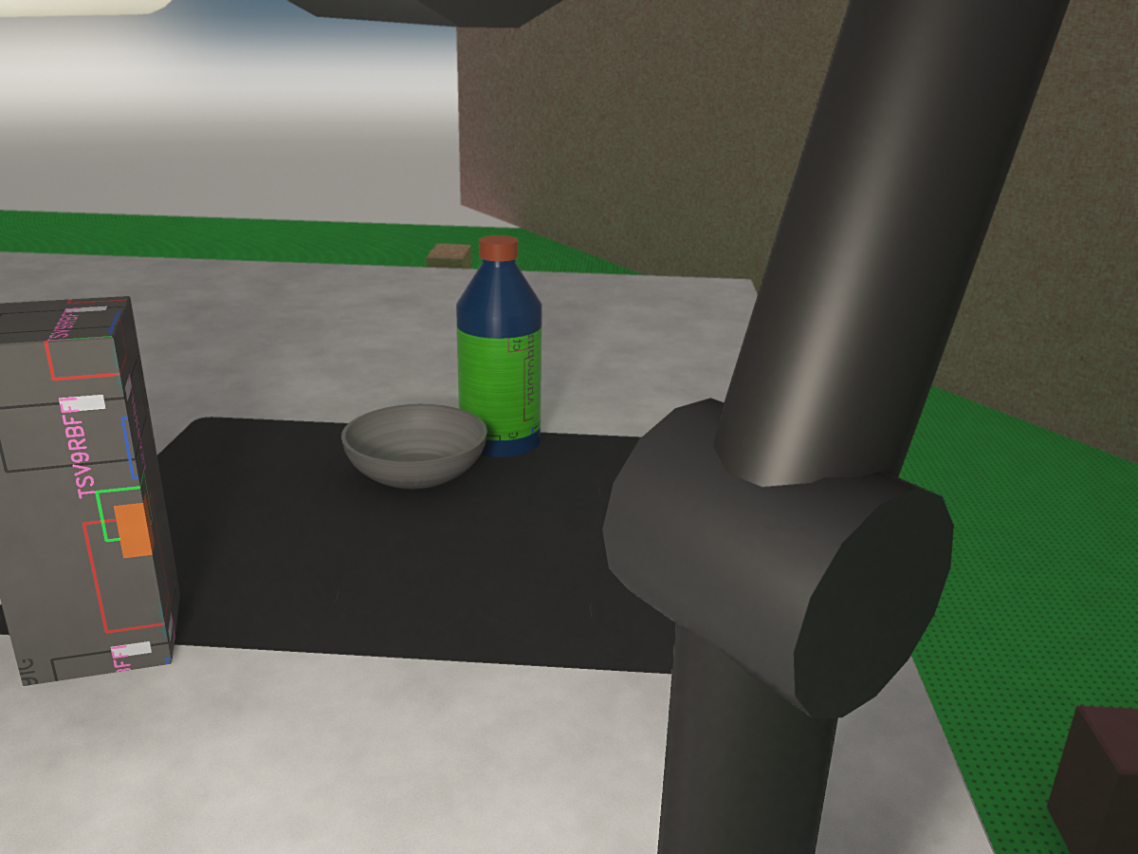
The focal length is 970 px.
The true width of the bottle @ x=501, y=350 is 66 mm.
By my estimate, the box @ x=81, y=494 is 487 mm from the camera.
The actual length of the bottle @ x=501, y=350 is close to 177 mm.
Going straight from the box @ x=81, y=494 to the bottle @ x=501, y=350 covers 341 mm.
Seen from the camera, the bowl @ x=414, y=442 lies at a depth of 790 mm.
The range from the camera to the bottle @ x=501, y=350 is 753 mm.
